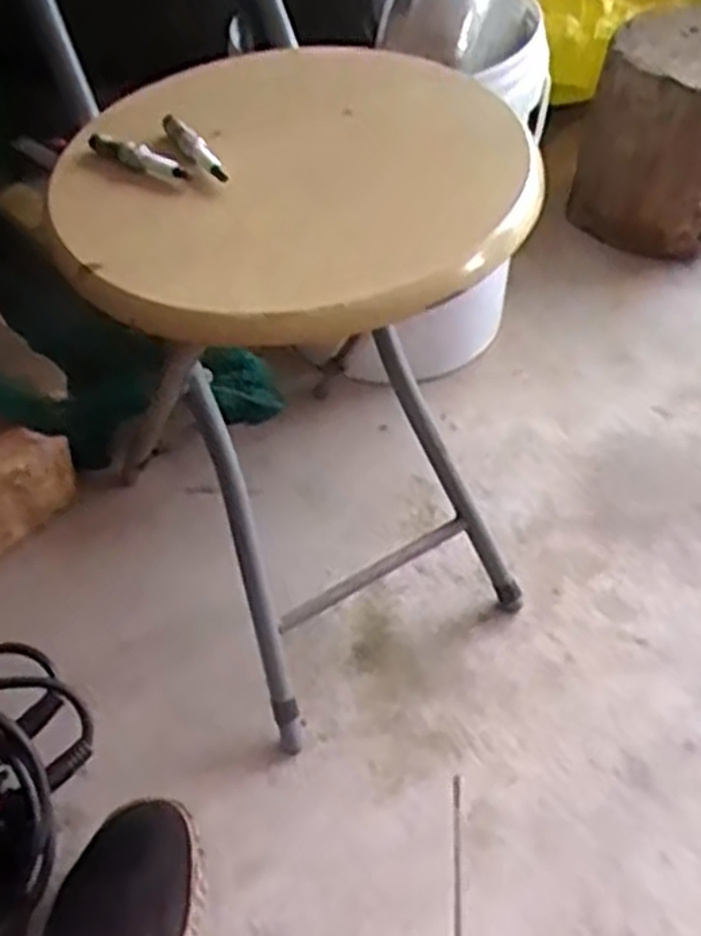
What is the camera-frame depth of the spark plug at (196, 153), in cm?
57.9
